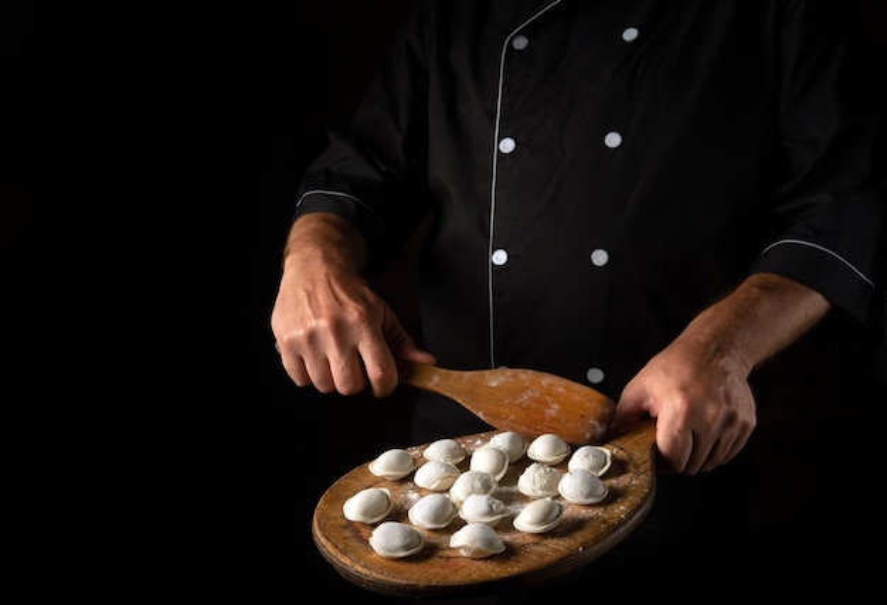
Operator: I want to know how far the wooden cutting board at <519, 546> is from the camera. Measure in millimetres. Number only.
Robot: 1111
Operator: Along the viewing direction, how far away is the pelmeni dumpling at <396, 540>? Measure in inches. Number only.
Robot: 43.3
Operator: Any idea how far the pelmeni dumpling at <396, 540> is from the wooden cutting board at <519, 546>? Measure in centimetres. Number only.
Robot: 9.6
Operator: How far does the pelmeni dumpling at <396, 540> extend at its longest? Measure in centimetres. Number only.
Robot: 4.1
